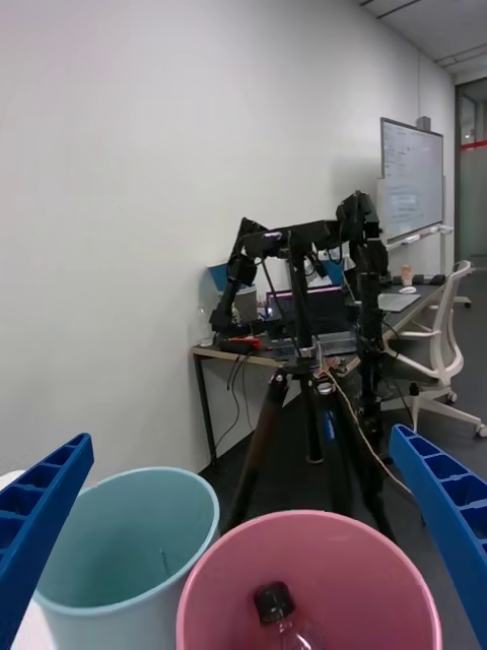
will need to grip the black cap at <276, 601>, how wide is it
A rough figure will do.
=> That'd be about 3 centimeters.
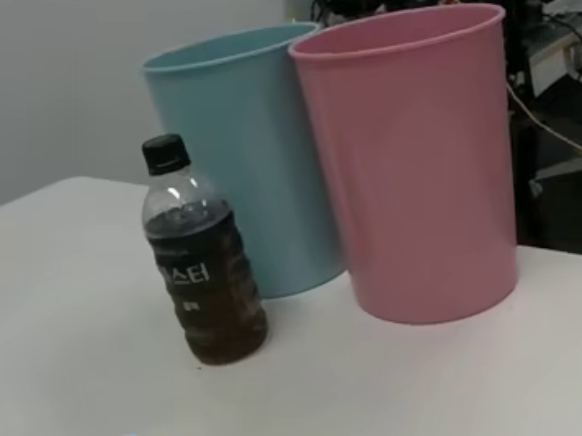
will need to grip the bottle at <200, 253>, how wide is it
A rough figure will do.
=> That'd be about 6 centimeters.
